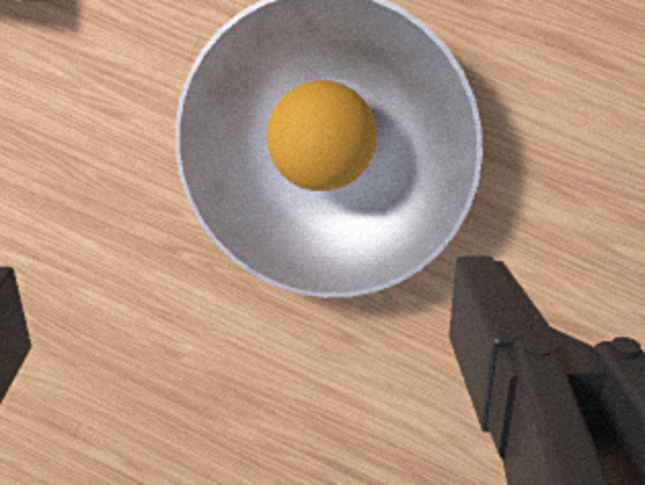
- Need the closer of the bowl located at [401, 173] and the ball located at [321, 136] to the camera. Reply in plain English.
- In this photo, of the bowl located at [401, 173] and the ball located at [321, 136], the one closer to the camera is the ball.
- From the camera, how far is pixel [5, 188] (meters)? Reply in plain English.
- The distance from the camera to pixel [5, 188] is 0.518 meters.
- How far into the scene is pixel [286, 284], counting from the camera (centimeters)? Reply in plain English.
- The distance from the camera to pixel [286, 284] is 45.0 centimeters.
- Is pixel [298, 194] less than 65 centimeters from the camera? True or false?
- true
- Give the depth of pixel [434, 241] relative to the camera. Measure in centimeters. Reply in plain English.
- Pixel [434, 241] has a depth from the camera of 42.7 centimeters.
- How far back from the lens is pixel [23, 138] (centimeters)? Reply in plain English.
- Measured from the camera, pixel [23, 138] is 50.2 centimeters away.
